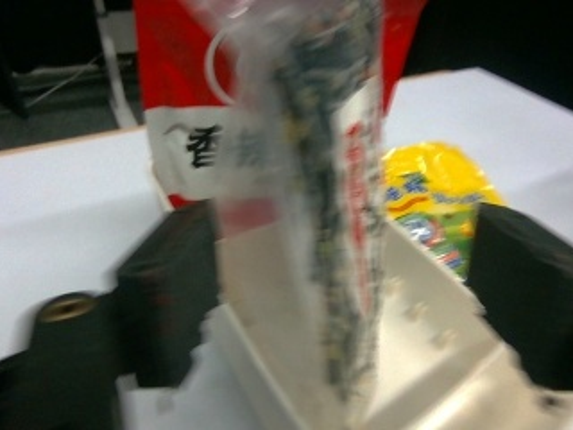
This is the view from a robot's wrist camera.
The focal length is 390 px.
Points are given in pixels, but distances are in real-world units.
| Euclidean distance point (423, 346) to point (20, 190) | 350 millimeters |
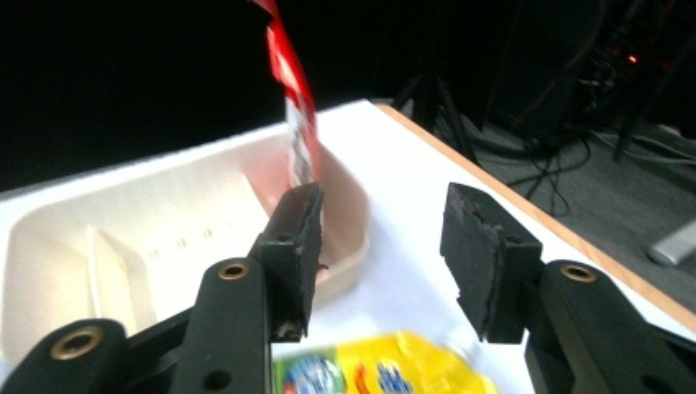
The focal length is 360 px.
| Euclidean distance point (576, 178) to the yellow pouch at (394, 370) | 1501 millimeters |
